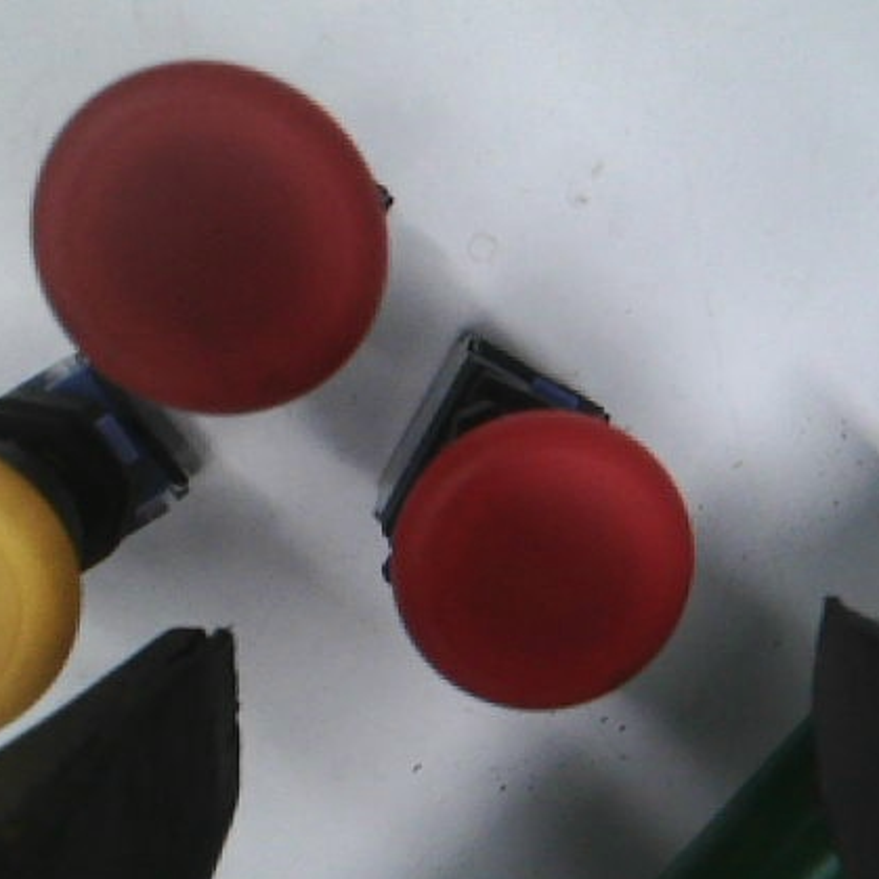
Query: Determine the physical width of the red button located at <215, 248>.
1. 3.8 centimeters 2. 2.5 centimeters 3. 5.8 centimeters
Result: 1.
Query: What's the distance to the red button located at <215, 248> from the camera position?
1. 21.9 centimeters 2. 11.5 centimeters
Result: 2.
